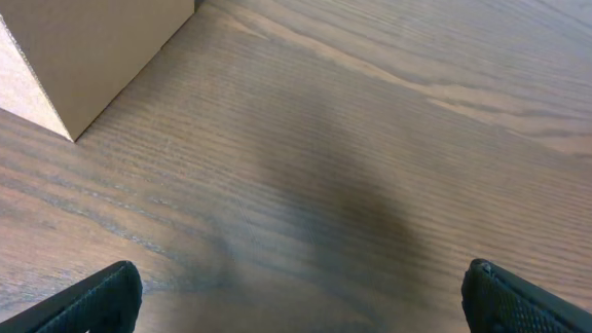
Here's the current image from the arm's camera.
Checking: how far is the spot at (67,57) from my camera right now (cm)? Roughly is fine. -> approximately 16 cm
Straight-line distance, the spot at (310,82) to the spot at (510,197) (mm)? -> approximately 172 mm
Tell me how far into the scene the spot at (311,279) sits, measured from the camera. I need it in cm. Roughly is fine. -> approximately 18 cm
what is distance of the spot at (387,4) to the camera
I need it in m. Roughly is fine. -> approximately 0.33 m
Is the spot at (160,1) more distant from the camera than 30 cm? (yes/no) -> no
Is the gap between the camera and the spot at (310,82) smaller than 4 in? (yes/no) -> no
